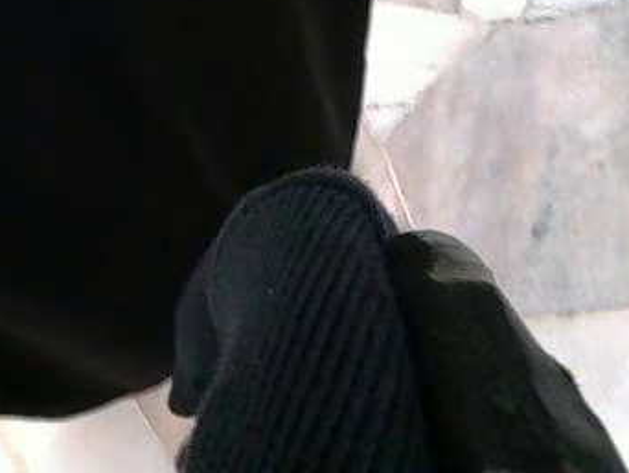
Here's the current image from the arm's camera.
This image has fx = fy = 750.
**Find the distance between point x=491, y=299 and the camera.**
72 mm.

**From this vantage point, how far off is the bunched black cloth at x=298, y=359?**
62 mm.

**Point x=420, y=381 vs point x=580, y=133: is the first one farther from the camera?**
No.

**If I'm looking through this camera, how far away is point x=446, y=137?**
782 mm.

**depth check: point x=56, y=431 vs point x=589, y=435, which is farther**
Point x=56, y=431.

**depth of point x=545, y=293**
733 mm.

**Work out how far point x=491, y=299 is from point x=580, y=133.**
770 mm.

